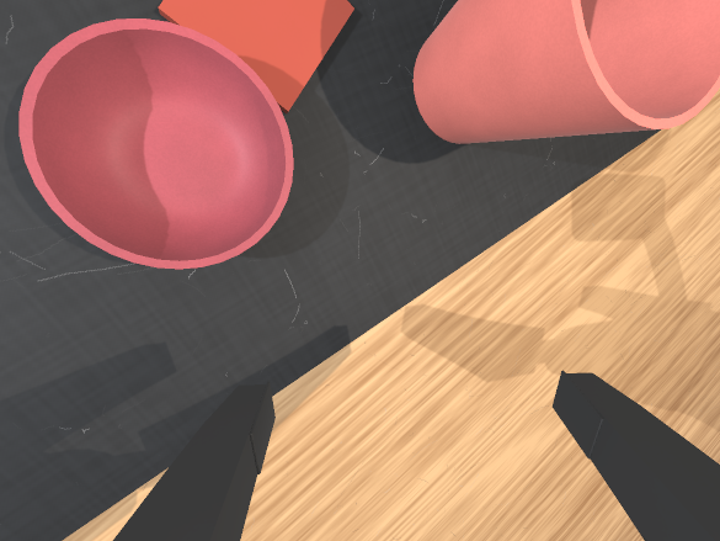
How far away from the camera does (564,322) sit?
24.4cm

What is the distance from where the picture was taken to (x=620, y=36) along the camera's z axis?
140mm

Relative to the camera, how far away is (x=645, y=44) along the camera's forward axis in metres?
0.133

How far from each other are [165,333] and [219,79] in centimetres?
10.6

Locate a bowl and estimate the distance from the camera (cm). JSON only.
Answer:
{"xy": [155, 143], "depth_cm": 13.9}

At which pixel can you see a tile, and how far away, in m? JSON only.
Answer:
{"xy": [265, 25], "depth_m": 0.146}

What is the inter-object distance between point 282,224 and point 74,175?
0.075m

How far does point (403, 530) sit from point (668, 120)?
25.2 centimetres

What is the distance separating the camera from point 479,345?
219mm

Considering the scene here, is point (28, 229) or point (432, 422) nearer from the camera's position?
point (28, 229)

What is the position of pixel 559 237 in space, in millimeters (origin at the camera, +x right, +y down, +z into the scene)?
(135, -22, 230)

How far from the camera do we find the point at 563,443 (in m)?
0.265

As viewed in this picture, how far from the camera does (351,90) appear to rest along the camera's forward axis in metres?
0.167

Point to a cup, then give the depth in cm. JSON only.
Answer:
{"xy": [549, 65], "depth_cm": 10.0}

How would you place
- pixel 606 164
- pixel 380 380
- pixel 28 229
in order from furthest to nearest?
pixel 606 164 > pixel 380 380 > pixel 28 229

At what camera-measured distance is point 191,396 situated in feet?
0.531

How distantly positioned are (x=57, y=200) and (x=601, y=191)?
11.54 inches

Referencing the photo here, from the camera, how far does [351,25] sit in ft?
0.532

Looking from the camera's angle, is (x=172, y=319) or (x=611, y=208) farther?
(x=611, y=208)

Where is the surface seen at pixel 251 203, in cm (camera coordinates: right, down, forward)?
(-4.5, -2.8, 14.8)
